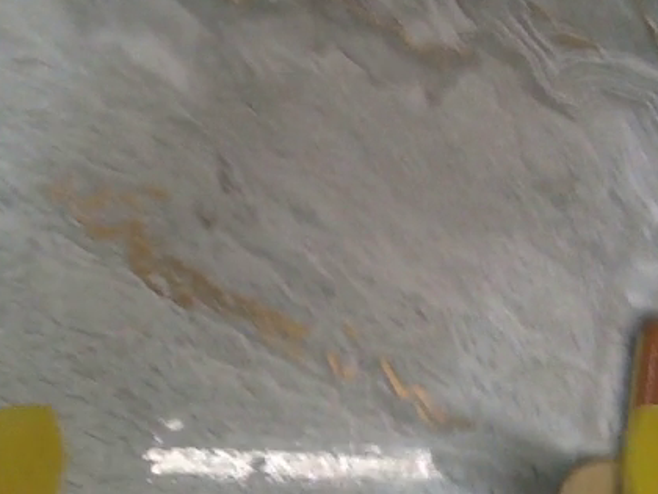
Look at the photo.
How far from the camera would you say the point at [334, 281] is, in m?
0.159 m.
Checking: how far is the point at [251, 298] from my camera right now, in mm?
156 mm.
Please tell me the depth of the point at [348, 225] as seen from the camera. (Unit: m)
0.157 m.
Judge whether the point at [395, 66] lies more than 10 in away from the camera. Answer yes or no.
No.
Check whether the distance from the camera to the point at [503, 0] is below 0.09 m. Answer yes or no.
No.
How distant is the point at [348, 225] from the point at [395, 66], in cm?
4.2 cm.
